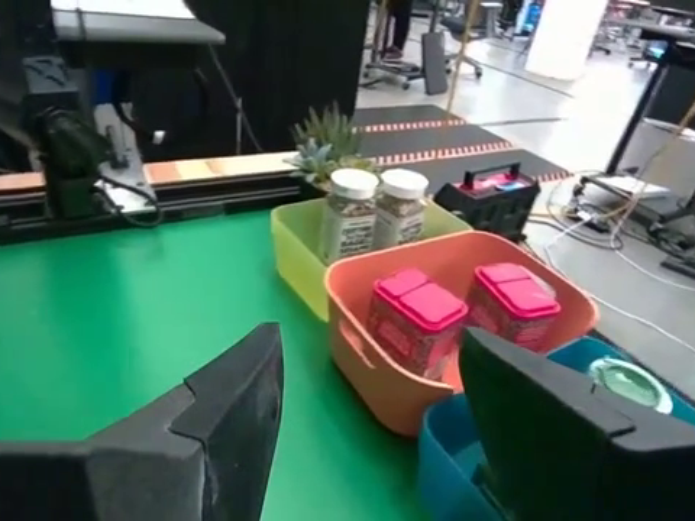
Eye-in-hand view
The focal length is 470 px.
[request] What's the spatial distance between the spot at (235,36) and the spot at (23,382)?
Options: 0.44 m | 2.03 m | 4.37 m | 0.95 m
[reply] 2.03 m
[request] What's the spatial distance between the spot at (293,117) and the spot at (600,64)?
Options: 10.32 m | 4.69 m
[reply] 4.69 m
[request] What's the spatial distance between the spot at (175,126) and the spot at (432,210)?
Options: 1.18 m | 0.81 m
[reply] 1.18 m
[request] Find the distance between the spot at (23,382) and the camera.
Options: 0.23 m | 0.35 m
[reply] 0.35 m
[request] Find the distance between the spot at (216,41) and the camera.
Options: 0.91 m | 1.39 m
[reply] 0.91 m
